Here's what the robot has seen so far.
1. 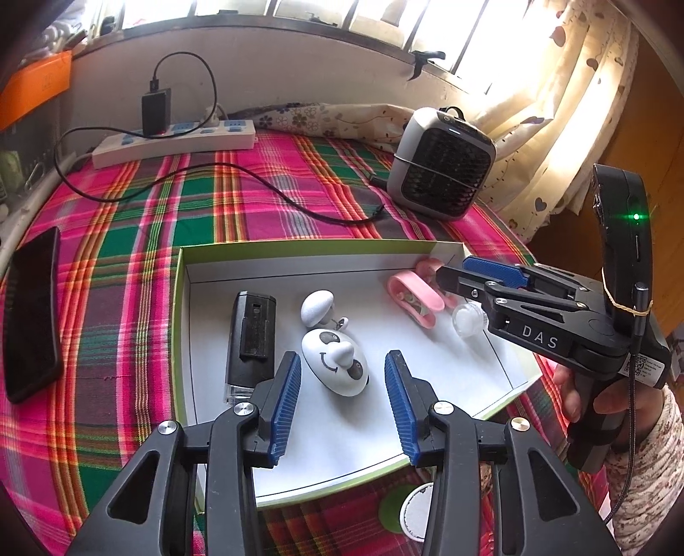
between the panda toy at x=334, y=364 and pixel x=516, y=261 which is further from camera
Looking at the panda toy at x=334, y=364 and pixel x=516, y=261, the one further back is pixel x=516, y=261.
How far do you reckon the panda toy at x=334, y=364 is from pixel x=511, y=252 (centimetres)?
The panda toy at x=334, y=364 and pixel x=511, y=252 sit about 36.7 centimeters from each other.
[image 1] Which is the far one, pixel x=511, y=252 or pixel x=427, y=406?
Of the two, pixel x=511, y=252 and pixel x=427, y=406, the farther is pixel x=511, y=252.
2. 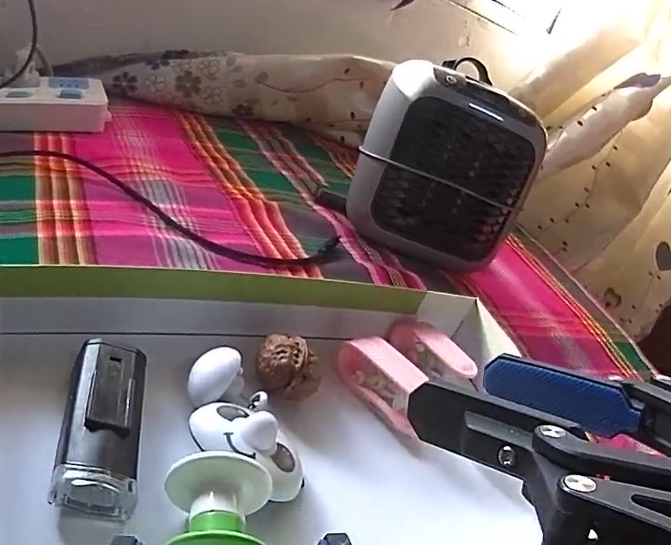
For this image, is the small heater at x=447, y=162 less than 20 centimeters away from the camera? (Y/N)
N.
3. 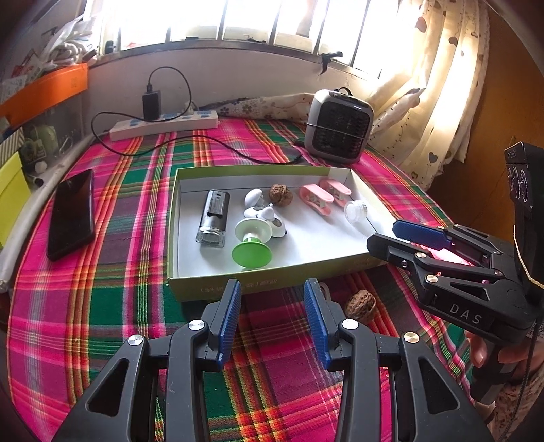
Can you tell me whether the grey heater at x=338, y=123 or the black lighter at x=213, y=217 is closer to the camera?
When the grey heater at x=338, y=123 and the black lighter at x=213, y=217 are compared by distance to the camera, the closer is the black lighter.
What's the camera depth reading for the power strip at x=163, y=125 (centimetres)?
The power strip at x=163, y=125 lies at roughly 36.4 centimeters from the camera.
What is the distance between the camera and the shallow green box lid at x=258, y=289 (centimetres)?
From the lens, the shallow green box lid at x=258, y=289 is about 16.3 centimeters away.
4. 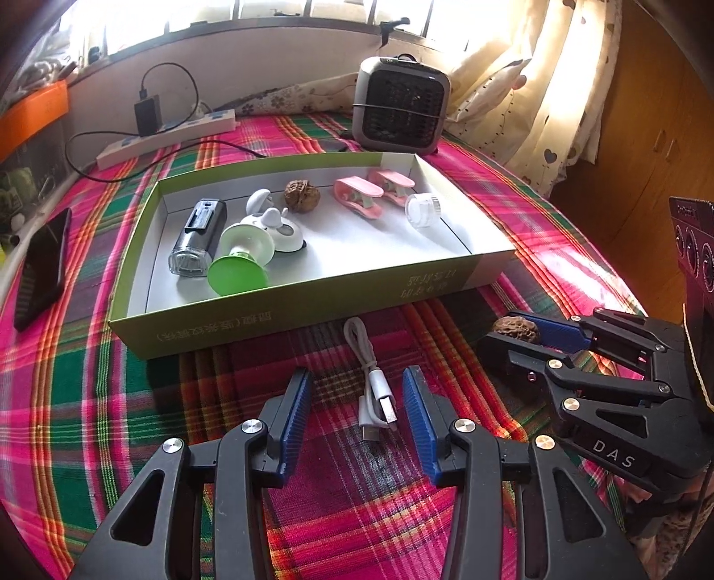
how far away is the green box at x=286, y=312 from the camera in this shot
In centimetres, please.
From the lens, the green box at x=286, y=312 is about 12.8 centimeters away.
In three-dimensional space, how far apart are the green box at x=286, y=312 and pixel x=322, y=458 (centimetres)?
A string stretched from the green box at x=286, y=312 to pixel x=322, y=458 would measure 6.9 centimeters.
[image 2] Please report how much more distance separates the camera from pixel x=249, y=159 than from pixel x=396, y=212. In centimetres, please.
Pixel x=249, y=159 is more remote from the camera than pixel x=396, y=212 by 7.9 centimeters.
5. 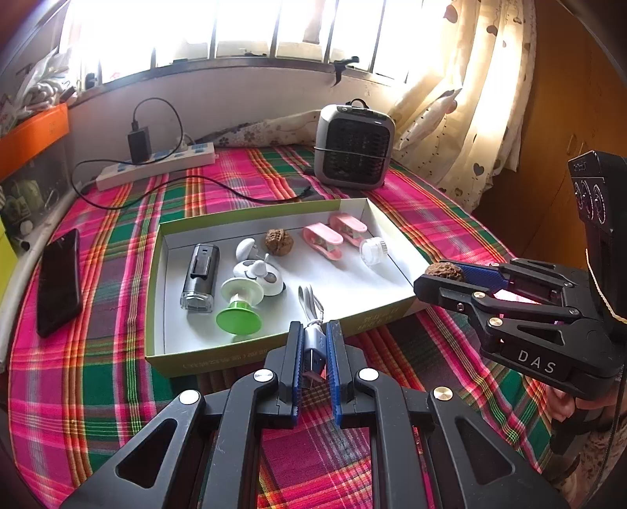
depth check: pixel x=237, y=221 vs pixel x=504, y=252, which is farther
In this photo, of pixel x=237, y=221 and pixel x=504, y=252, the more distant one is pixel x=504, y=252.
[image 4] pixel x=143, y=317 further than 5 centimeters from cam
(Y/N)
Y.
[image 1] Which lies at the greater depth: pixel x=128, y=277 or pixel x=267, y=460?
Of pixel x=128, y=277 and pixel x=267, y=460, the more distant from the viewpoint is pixel x=128, y=277.
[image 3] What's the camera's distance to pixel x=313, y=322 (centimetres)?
The z-distance from the camera to pixel x=313, y=322 is 9.0 centimeters.
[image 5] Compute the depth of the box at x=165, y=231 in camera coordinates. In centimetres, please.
The box at x=165, y=231 appears at a camera distance of 21.2 centimeters.
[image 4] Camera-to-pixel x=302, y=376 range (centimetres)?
Measured from the camera, pixel x=302, y=376 is 10.9 centimeters away.
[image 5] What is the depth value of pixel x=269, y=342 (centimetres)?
Pixel x=269, y=342 lies at roughly 14.4 centimeters from the camera.
